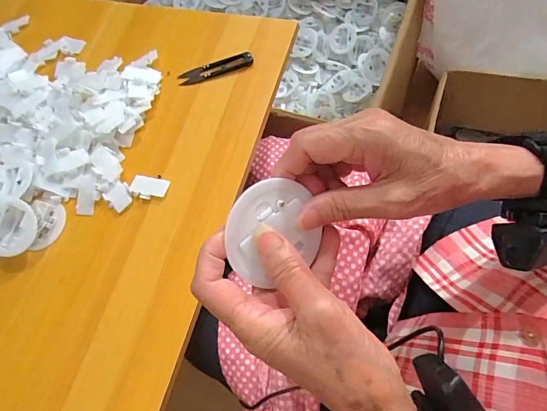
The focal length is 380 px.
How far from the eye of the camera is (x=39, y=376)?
400 millimetres

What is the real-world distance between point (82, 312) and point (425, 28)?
2.753 ft

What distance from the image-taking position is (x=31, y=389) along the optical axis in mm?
394

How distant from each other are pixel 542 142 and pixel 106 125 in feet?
1.47

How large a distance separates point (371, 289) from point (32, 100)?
0.50 meters

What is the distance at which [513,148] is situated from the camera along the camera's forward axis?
23.8 centimetres

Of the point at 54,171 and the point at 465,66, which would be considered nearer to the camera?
the point at 54,171

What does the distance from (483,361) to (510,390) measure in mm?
24

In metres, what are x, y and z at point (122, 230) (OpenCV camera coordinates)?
(-0.178, 0.030, 0.445)

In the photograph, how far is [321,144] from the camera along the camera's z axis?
0.721ft

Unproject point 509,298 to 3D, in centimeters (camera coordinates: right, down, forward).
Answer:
(18.1, 7.1, 28.9)

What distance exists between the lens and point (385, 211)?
0.728ft

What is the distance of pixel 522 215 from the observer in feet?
0.80

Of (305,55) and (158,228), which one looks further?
(305,55)

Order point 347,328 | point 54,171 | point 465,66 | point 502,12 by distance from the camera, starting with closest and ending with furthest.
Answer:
point 347,328 → point 54,171 → point 502,12 → point 465,66

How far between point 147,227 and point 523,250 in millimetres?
366

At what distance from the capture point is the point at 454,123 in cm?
77.4

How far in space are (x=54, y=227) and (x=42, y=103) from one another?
0.18 m

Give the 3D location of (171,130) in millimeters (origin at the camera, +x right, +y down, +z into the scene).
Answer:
(-129, -95, 479)

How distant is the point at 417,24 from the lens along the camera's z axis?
0.81 metres

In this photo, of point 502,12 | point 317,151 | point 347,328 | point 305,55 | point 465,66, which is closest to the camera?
point 347,328

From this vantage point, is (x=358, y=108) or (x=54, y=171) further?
(x=358, y=108)

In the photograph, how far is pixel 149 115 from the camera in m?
0.49
